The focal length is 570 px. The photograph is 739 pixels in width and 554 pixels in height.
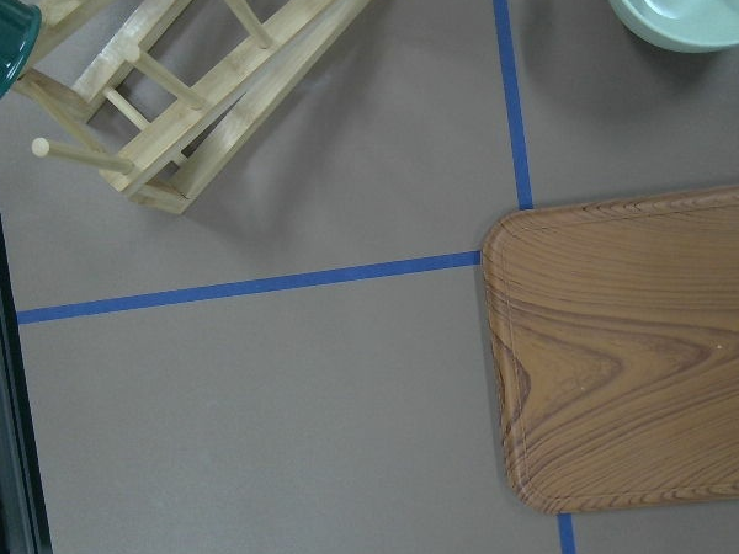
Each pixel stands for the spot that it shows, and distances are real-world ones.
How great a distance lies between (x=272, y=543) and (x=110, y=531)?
0.128 m

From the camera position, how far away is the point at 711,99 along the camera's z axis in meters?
0.396

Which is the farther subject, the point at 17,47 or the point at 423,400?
the point at 423,400

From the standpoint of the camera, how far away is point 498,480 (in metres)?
0.412

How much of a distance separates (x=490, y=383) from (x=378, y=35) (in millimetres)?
265

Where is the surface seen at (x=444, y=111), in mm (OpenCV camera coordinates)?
(54, -119, 413)

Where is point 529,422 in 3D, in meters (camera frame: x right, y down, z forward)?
(0.111, 0.102, 0.398)

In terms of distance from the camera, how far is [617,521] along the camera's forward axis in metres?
0.405

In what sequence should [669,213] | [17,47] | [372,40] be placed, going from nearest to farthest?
1. [17,47]
2. [669,213]
3. [372,40]

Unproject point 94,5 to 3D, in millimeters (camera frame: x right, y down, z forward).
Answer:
(-170, -168, 356)

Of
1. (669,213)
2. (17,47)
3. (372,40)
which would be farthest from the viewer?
(372,40)

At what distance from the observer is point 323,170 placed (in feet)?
1.383

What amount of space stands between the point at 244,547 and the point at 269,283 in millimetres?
200

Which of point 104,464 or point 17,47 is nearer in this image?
point 17,47

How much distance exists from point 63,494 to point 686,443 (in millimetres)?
461

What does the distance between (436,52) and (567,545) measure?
368 millimetres

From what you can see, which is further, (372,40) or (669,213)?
(372,40)

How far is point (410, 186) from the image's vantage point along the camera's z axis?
41.6 cm

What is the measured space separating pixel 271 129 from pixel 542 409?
27.9 cm

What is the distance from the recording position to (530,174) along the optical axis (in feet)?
1.340

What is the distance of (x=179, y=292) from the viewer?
432 mm

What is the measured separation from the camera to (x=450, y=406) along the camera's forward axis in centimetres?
41.4

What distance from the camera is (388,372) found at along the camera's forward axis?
16.48 inches
